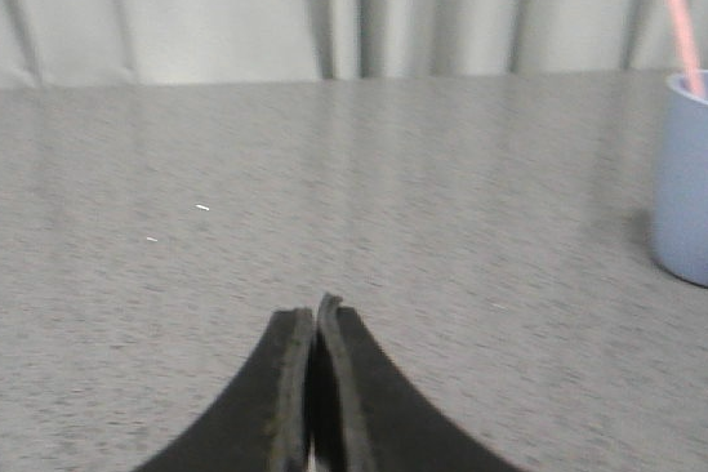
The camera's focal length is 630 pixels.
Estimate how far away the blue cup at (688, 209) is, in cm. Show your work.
Actual span ≈ 10.7 cm
Edge pixels: (688, 90), (688, 280)
Span in the image = 280 − 90 = 190 px
Distance from the camera = focal length × actual span ÷ span in the image = 630 × 10.7 ÷ 190 = 35.5 cm
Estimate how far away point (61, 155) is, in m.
0.507
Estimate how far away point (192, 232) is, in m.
0.404
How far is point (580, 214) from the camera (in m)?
0.428
